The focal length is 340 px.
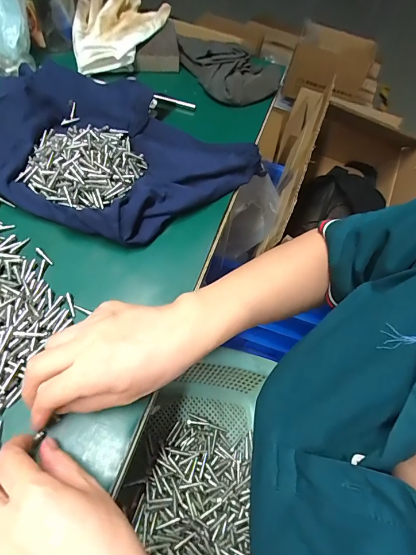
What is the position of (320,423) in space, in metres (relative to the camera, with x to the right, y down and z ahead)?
(0.070, 0.091, 0.216)

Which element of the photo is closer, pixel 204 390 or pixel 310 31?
pixel 204 390

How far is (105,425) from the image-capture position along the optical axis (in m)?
0.277

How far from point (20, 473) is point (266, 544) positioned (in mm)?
159

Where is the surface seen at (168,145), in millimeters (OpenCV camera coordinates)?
(-50, -169, 424)

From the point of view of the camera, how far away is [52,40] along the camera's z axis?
19.53 inches

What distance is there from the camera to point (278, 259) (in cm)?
33.8

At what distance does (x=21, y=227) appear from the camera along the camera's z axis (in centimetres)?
35.8

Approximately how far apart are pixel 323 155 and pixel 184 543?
735 millimetres

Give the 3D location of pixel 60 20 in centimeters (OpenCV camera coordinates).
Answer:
(-21.9, -38.2, 48.7)

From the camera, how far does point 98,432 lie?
0.274 metres

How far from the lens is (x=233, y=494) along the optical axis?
36.6 cm

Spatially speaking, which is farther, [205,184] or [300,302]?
[205,184]

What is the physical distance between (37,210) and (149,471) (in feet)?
0.967

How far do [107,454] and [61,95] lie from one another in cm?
42.9

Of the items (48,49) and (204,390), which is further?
(48,49)

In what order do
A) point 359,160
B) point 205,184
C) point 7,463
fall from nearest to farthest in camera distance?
point 7,463, point 205,184, point 359,160

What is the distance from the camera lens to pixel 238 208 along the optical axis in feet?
2.141

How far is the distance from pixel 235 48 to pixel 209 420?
20.94 inches

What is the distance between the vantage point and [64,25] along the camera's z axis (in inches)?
19.32

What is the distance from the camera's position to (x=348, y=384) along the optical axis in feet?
0.682

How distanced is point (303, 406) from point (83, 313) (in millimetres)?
211

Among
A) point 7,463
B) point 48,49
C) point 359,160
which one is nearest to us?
point 7,463
